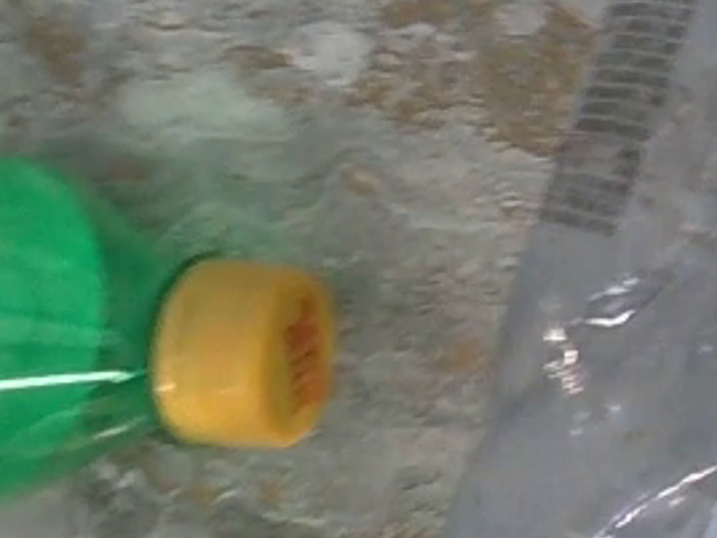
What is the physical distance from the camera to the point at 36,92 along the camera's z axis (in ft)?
0.783

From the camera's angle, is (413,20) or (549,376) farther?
(413,20)

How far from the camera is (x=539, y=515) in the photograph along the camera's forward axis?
14.0 centimetres

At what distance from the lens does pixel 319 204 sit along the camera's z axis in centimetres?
20.9

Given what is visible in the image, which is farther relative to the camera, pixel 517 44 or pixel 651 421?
pixel 517 44

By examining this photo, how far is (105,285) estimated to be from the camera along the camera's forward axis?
0.177m

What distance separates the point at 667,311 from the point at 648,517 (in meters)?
0.028

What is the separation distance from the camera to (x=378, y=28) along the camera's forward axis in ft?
0.673

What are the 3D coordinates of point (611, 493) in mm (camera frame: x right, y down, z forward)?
(33, 30, 135)

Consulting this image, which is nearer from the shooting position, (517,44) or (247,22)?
(517,44)

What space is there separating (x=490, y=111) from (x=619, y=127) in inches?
2.45

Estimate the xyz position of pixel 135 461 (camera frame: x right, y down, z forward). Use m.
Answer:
(-0.045, 0.040, 0.223)

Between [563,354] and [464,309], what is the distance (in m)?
0.058

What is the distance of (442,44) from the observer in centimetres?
20.0

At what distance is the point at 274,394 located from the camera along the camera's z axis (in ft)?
0.547

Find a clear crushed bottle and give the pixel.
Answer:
[704, 432]

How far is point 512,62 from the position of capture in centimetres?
19.3

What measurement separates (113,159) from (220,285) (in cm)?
7.2
